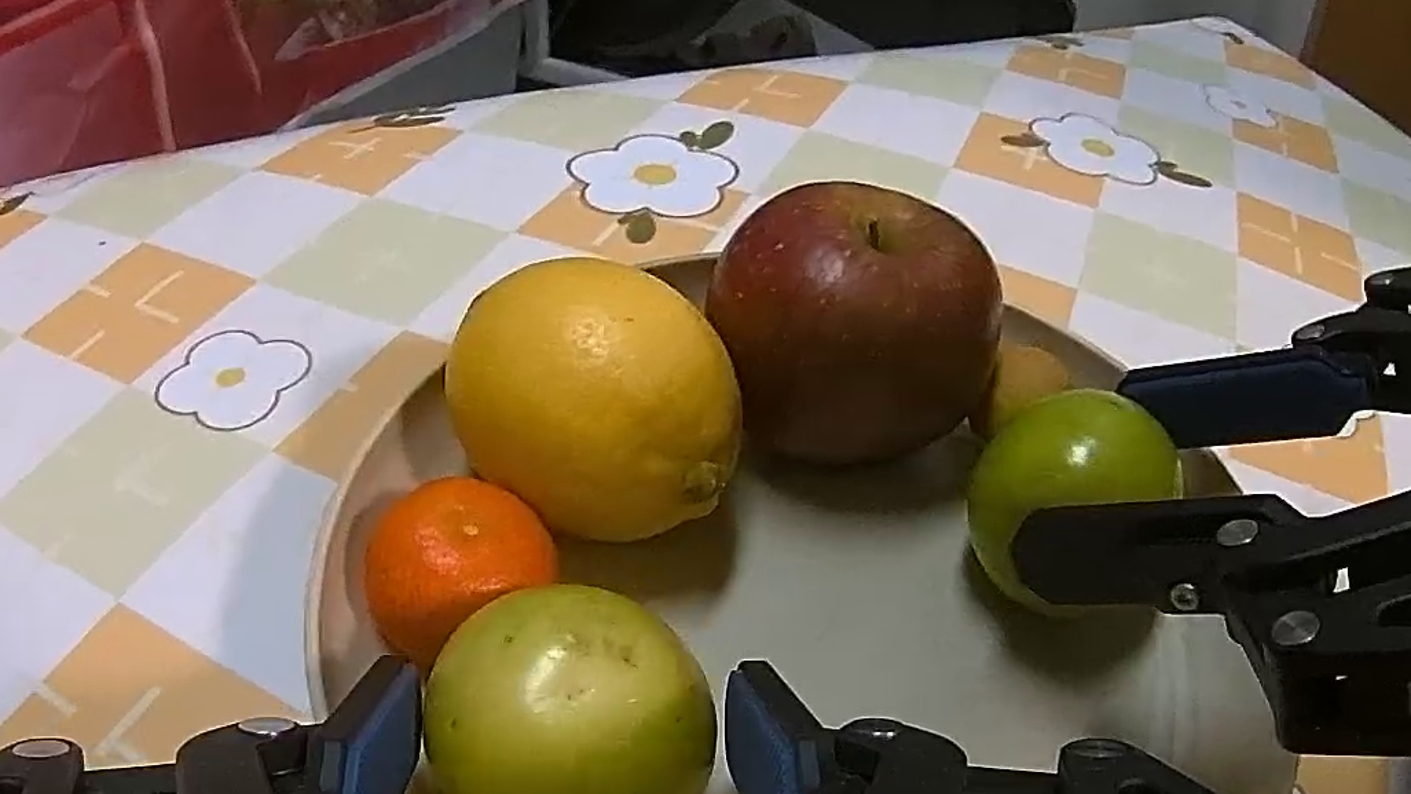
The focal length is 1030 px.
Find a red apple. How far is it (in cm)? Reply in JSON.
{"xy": [851, 307], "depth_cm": 19.9}
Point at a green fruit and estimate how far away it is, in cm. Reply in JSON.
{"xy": [570, 728], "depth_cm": 14.5}
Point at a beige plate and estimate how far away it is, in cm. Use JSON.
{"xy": [845, 580], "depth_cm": 21.0}
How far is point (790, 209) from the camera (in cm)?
20.9
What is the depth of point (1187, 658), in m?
0.18
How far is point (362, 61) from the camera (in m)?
1.02
